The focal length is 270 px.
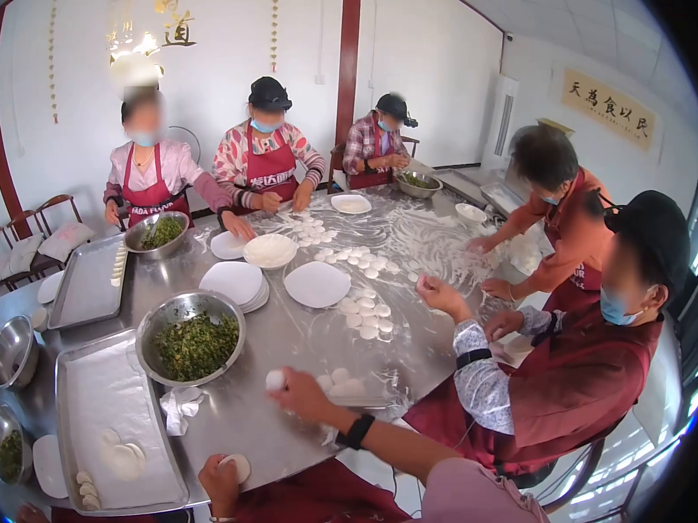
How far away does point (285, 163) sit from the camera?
1.271 metres

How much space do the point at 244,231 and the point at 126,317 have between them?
1.788ft

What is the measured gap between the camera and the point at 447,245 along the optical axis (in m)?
1.128

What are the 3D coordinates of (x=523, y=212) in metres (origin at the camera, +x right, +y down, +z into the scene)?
(0.776, -0.203, 0.985)

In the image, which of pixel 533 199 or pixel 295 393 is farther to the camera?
pixel 533 199

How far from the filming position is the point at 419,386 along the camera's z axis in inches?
23.93

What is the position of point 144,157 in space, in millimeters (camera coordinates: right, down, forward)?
(-861, -443, 833)

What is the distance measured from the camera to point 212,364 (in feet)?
1.750

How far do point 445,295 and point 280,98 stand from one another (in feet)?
3.227

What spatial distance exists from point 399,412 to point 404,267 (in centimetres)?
53.2

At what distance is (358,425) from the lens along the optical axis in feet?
1.207

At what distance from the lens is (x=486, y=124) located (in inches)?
221.05

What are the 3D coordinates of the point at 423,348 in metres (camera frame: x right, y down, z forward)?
(0.213, 0.241, 0.702)

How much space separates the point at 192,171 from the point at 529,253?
60.89 inches

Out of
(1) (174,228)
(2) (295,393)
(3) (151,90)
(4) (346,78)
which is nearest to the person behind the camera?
(2) (295,393)

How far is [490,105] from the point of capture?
5573 millimetres

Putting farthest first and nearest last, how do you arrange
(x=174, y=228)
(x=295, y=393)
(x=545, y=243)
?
(x=545, y=243), (x=174, y=228), (x=295, y=393)

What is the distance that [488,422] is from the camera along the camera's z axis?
0.358 meters

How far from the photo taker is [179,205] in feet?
3.478

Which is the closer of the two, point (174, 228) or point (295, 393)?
point (295, 393)

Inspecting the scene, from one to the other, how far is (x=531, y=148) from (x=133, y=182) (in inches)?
59.15

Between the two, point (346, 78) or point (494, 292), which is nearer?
point (494, 292)

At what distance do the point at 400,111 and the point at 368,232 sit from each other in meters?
0.810
